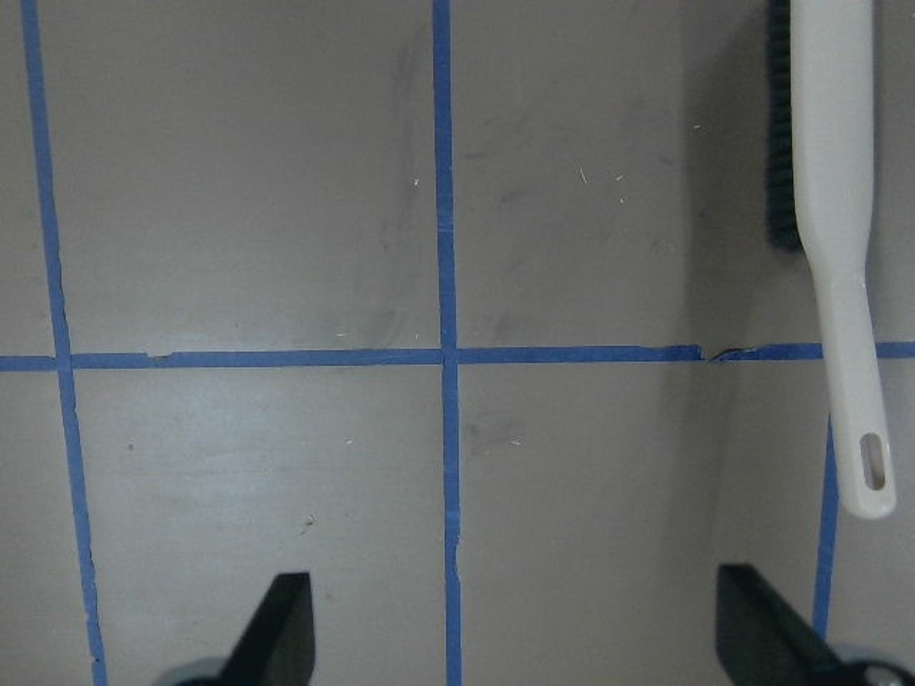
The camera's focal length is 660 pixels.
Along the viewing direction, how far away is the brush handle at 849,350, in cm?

I'd estimate 33.2 cm.

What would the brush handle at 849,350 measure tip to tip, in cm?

Around 12.1 cm long.

